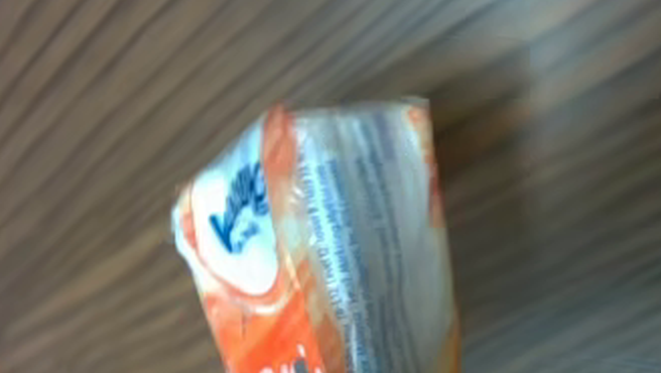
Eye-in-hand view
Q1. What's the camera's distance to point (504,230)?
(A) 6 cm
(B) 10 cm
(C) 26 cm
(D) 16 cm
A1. (D) 16 cm

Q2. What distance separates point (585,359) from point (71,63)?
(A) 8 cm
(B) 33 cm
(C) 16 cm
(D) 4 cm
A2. (C) 16 cm

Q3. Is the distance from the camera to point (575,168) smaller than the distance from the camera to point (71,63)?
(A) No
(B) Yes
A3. (B) Yes

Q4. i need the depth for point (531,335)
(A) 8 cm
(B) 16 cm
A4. (B) 16 cm

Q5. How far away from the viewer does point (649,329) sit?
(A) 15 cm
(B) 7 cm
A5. (A) 15 cm

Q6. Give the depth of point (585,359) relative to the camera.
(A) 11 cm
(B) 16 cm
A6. (B) 16 cm

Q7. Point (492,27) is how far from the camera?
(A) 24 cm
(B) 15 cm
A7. (B) 15 cm

